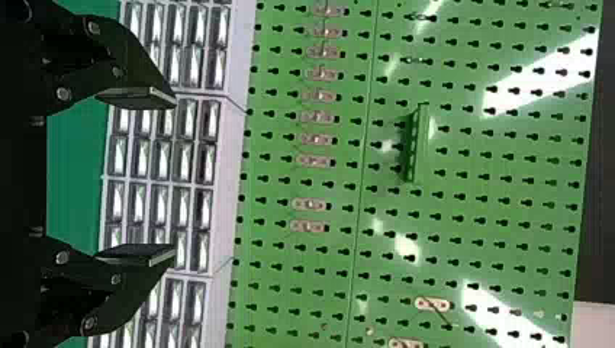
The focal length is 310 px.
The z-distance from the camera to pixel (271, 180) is 72.5 cm.
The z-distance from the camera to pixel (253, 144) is 72.7 cm.
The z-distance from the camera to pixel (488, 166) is 70.6 cm.
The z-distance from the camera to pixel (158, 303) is 57.0 cm.
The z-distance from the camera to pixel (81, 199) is 54.1 cm.
